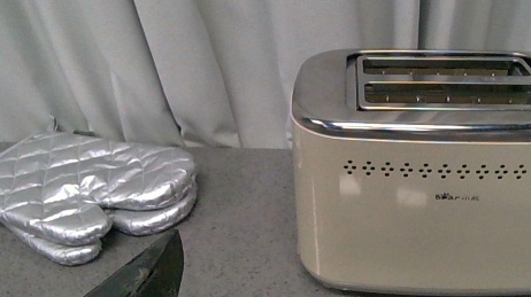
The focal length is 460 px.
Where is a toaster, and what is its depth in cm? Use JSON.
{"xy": [447, 167], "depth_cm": 32.1}
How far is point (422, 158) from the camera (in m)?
0.318
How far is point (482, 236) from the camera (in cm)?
35.4
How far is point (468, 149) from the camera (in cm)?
31.3
